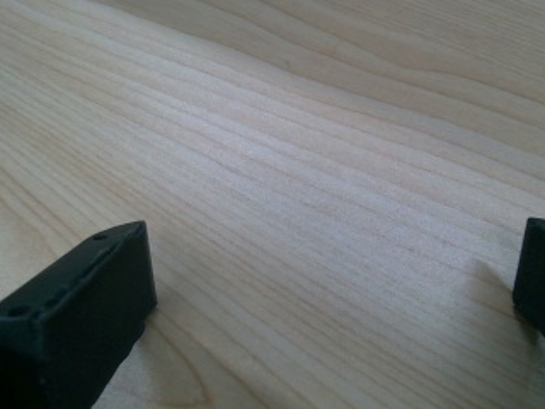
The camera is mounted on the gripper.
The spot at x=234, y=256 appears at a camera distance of 0.105 m.
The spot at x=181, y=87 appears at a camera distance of 0.134 m.
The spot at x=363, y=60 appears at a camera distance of 0.134 m.
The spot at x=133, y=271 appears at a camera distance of 0.074 m.
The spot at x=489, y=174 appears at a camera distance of 0.110 m.
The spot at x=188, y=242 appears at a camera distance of 0.108 m.
